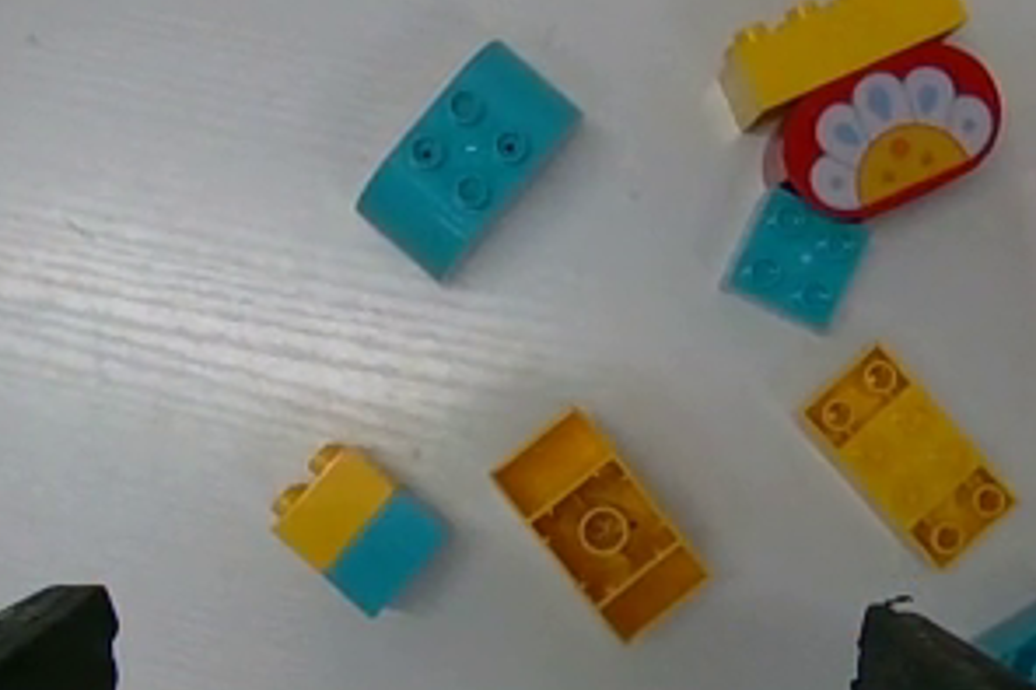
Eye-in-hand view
how far between the yellow brick at <901, 8> and the cyan brick at <498, 120>
(A) 24.6 centimetres
(B) 11.7 centimetres
=> B
Estimate the camera's range to the cyan brick at <498, 120>.
(A) 37.3 centimetres
(B) 20.7 centimetres
=> A
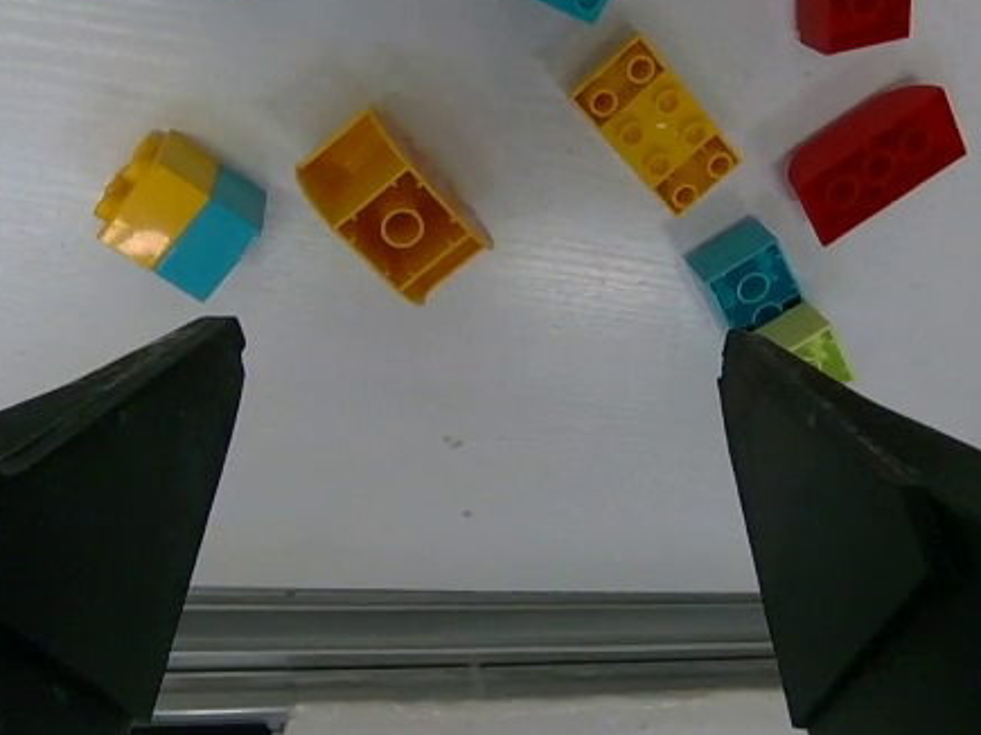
Estimate the camera's range to the yellow brick at <158, 192>.
(A) 26.5 centimetres
(B) 104.5 centimetres
(C) 52.6 centimetres
(D) 13.3 centimetres
=> A
